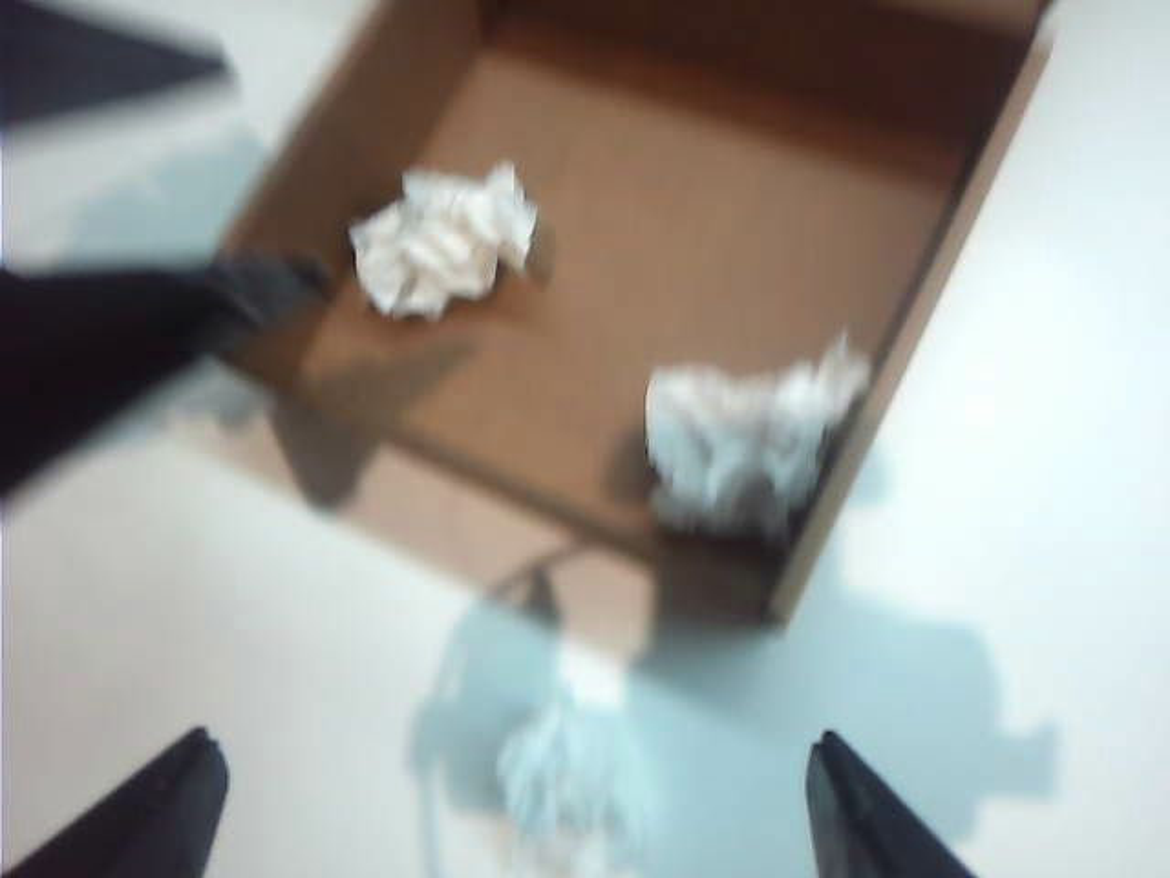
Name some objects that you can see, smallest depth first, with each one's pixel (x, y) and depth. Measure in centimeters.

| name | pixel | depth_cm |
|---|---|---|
| crumpled white paper | [730, 456] | 23.2 |
| crumpled white paper | [569, 776] | 26.1 |
| crumpled white paper | [446, 238] | 27.1 |
| brown cardboard box | [737, 185] | 29.7 |

